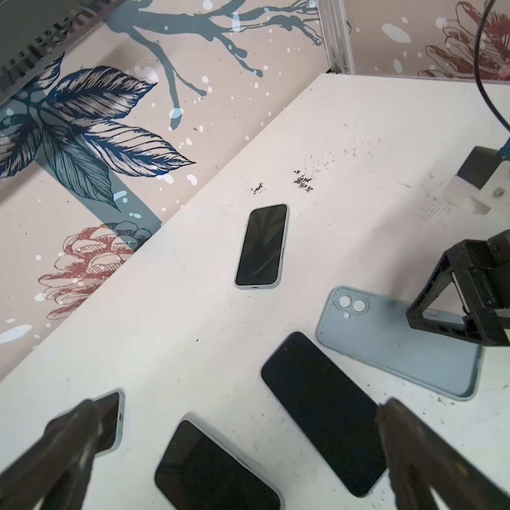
Is the light blue phone case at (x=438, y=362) less than 110 millimetres from where the fingers end? Write 1 for yes and 0 for no.
=> 0
